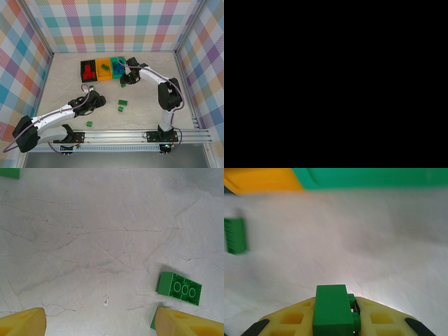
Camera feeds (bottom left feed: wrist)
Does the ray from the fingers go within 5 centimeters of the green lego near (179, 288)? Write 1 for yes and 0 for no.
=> 0
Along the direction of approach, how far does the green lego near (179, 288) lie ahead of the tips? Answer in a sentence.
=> The axial distance from the jaws to the green lego near (179, 288) is 108 millimeters.
